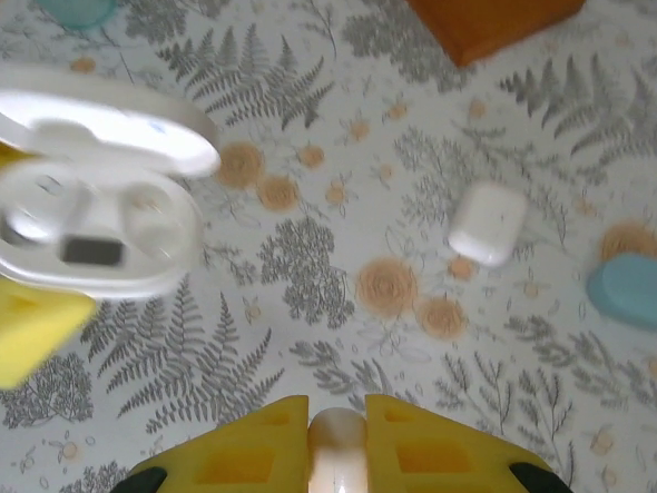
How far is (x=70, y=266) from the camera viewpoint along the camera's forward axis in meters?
0.11

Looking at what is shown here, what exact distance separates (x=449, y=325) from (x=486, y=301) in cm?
3.1

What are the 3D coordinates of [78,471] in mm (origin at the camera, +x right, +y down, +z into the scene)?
(-157, 141, 269)

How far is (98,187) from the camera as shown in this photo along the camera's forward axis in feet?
0.40

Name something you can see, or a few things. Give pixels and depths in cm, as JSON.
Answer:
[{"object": "tiny white plastic earbud", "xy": [337, 462], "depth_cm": 8.5}]

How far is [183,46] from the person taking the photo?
38.0cm

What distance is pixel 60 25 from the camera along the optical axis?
39.4 centimetres

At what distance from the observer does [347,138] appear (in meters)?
0.34

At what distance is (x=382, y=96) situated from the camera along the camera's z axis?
0.35 metres

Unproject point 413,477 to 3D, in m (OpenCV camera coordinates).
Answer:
(0.012, 0.032, 0.060)

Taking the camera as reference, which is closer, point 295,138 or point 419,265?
point 419,265

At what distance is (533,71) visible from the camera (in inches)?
13.93

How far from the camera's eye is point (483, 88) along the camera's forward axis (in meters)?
0.35

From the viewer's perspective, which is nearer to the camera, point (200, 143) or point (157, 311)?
point (200, 143)

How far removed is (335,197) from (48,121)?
0.23m

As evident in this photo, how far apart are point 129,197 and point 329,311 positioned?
0.19 m

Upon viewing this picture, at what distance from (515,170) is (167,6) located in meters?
0.34

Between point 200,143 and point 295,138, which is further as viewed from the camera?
point 295,138
